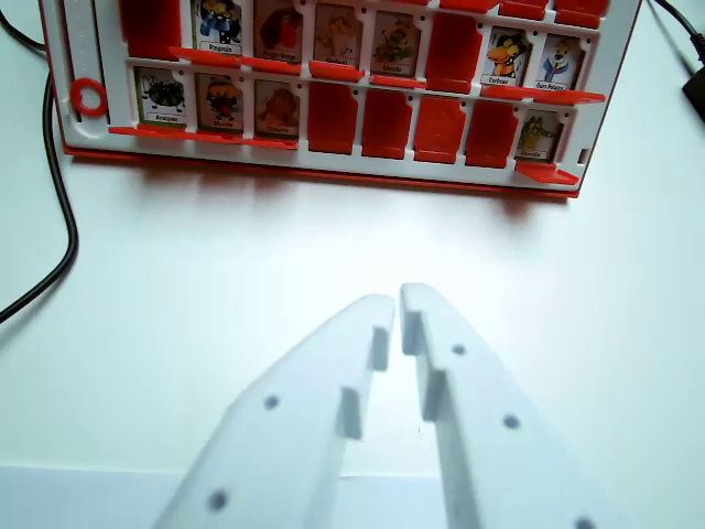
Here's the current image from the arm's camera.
Please determine whether the surface at (394, 291) is closer to the camera than the surface at (602, 135).
(1) Yes
(2) No
=> 1
What's the camera depth reading for the red game board at pixel (331, 77)?
(1) 205 mm
(2) 346 mm
(3) 121 mm
(4) 586 mm
=> 1
Please tell me the depth of the surface at (122, 508) as seen from the camera.
(1) 157 mm
(2) 272 mm
=> 1
Camera distance of the bare white table at pixel (221, 276)?
(1) 429 mm
(2) 99 mm
(3) 48 mm
(4) 206 mm
=> 4
Find the depth of the surface at (170, 388).
(1) 181 mm
(2) 98 mm
=> 1
